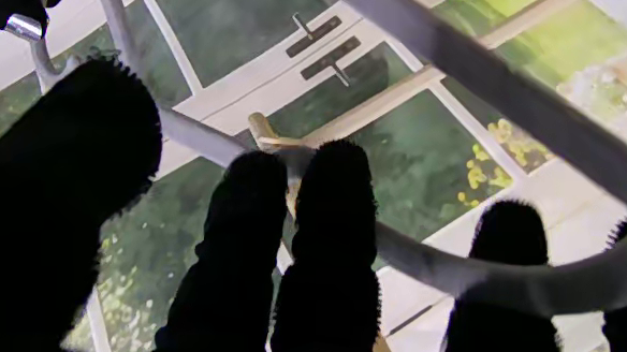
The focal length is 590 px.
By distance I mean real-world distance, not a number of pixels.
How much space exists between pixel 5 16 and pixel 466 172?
40.9 centimetres

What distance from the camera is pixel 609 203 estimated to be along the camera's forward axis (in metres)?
0.511

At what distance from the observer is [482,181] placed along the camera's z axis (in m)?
0.538

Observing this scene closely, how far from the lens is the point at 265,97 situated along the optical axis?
2.084ft

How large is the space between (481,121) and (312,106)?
16.6 cm

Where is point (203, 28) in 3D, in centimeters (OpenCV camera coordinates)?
(-13.7, -18.5, 70.8)

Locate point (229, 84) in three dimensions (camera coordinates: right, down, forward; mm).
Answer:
(-96, -106, 657)

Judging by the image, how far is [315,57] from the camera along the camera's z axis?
2.098ft

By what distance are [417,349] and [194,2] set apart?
49.0cm

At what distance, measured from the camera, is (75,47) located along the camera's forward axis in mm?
762

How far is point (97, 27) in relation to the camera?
2.518ft

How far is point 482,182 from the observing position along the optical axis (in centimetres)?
53.8

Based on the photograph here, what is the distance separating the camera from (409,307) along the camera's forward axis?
1.682ft

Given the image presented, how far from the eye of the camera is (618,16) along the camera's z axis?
1.949 feet

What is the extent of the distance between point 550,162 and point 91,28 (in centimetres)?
59.5

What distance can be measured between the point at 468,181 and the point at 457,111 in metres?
0.075

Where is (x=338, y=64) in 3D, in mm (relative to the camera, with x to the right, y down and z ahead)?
(27, -121, 628)

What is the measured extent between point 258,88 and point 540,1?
0.302m
